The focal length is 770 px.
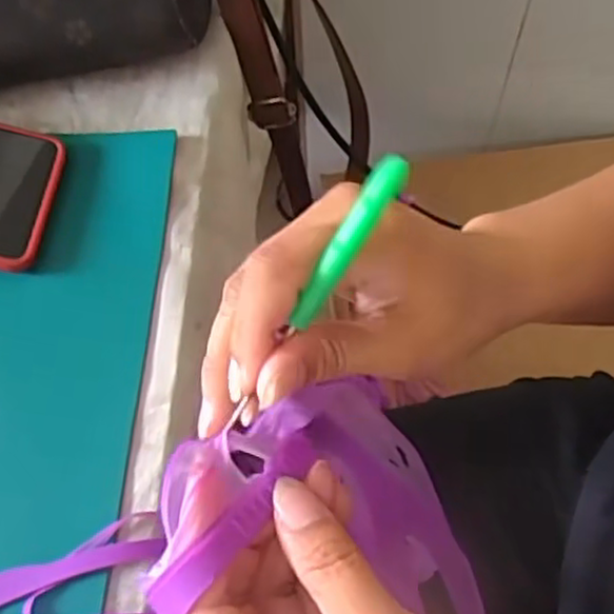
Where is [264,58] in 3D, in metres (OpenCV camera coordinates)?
(-0.026, -0.154, 0.471)

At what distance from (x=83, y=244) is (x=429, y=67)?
0.65m

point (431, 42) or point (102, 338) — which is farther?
point (431, 42)

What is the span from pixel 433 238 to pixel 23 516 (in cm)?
21.8

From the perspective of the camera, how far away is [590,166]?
3.242 feet

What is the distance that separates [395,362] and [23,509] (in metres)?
0.18

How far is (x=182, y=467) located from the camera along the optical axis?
0.26 m

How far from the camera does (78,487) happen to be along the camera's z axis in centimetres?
35.4

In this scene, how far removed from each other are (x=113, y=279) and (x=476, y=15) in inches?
25.82

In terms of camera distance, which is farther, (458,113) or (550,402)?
(458,113)

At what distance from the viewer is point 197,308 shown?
37.2cm

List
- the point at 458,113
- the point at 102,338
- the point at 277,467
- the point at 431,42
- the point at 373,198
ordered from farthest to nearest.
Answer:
the point at 458,113
the point at 431,42
the point at 102,338
the point at 277,467
the point at 373,198

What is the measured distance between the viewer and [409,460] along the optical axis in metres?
0.41

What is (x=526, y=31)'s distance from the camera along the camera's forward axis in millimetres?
898

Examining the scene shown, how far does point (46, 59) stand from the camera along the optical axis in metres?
0.42

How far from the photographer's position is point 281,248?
23.7 centimetres

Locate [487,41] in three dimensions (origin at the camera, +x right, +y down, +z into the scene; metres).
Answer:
(0.215, -0.317, 0.905)

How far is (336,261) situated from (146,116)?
0.733 feet

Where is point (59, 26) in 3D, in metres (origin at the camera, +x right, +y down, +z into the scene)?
(-0.130, -0.148, 0.404)

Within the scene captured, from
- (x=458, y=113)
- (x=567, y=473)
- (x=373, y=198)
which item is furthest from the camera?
(x=458, y=113)

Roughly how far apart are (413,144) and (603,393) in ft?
2.00

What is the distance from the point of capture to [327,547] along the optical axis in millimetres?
245

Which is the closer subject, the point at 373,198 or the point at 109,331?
the point at 373,198
